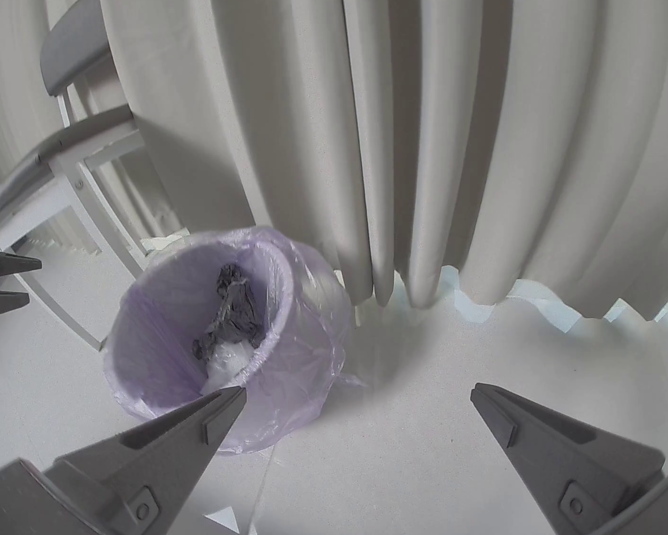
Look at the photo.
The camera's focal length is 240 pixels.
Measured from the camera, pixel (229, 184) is 45 cm away.
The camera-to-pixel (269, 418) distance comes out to 20 cm.
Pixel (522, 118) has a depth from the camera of 21 cm.
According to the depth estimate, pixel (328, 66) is 20 cm from the camera.
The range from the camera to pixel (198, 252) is 30 cm.
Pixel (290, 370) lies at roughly 21 cm from the camera.
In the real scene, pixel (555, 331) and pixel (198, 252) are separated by 63 cm, point to point.
